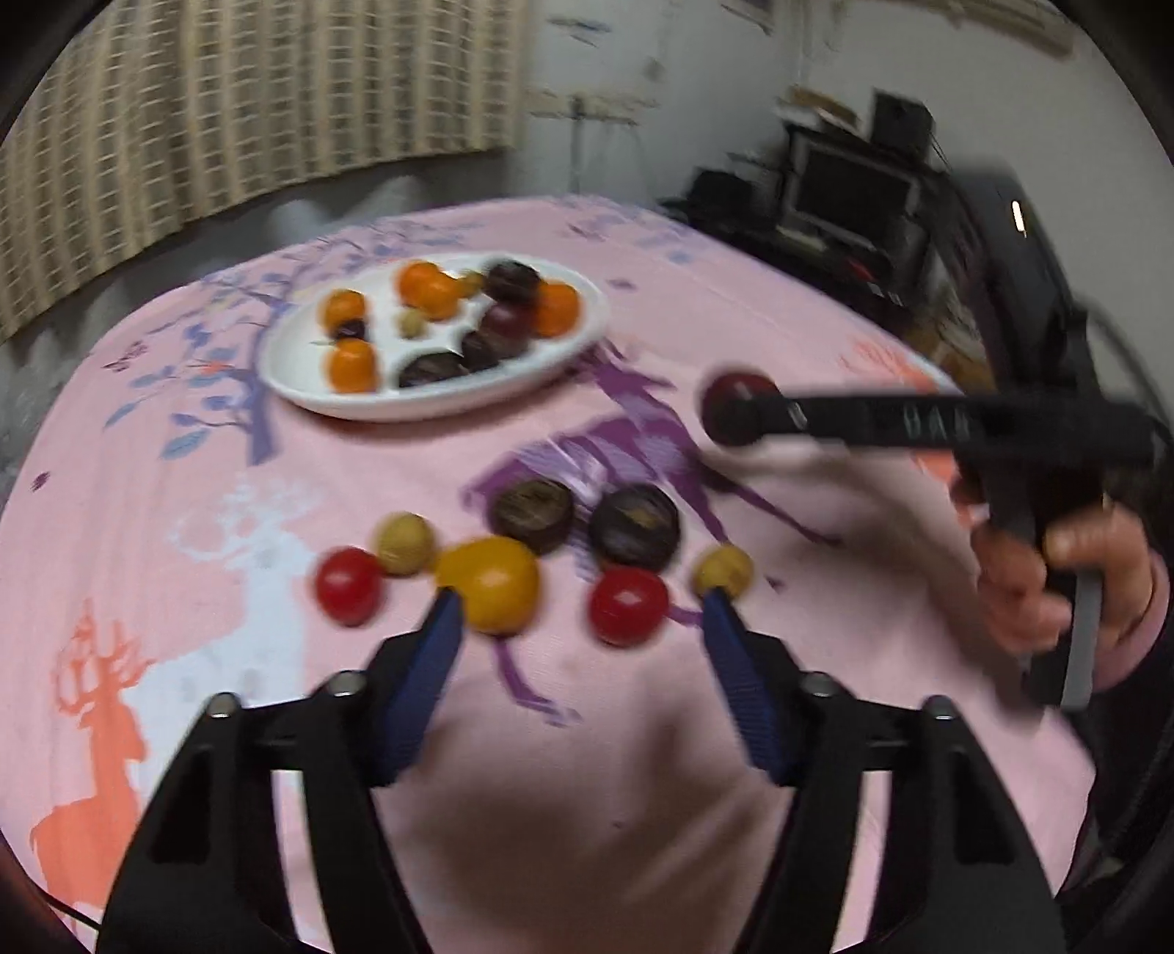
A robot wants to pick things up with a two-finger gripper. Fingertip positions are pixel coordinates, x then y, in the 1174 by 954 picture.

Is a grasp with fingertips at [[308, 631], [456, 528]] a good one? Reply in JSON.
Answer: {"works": true}

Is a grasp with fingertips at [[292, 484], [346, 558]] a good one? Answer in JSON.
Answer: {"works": false, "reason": "misses"}

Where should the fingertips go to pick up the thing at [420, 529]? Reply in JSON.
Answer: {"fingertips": [[356, 542], [409, 613]]}

